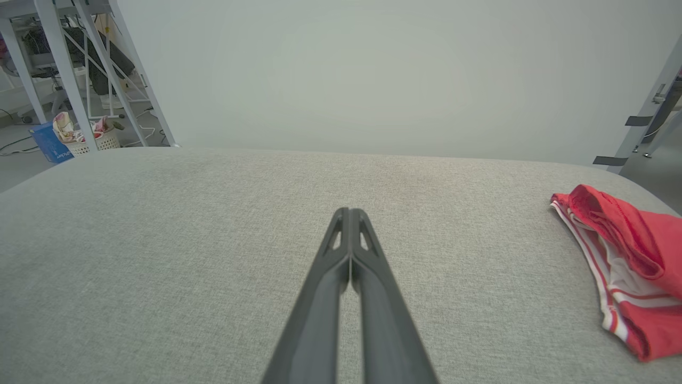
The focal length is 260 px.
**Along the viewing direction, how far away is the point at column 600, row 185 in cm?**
About 36.0 centimetres.

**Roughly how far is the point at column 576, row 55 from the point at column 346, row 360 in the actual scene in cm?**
About 63.4 centimetres.

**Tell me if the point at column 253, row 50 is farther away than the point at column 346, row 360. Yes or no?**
Yes.

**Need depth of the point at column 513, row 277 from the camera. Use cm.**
About 23.2 centimetres.

